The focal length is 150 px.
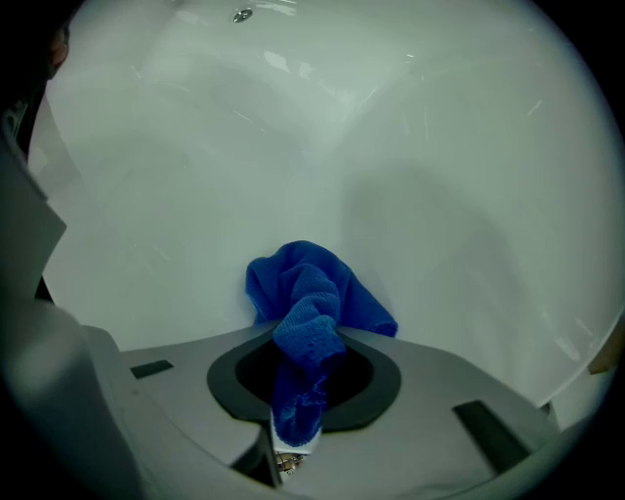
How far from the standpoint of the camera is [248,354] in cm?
6.2

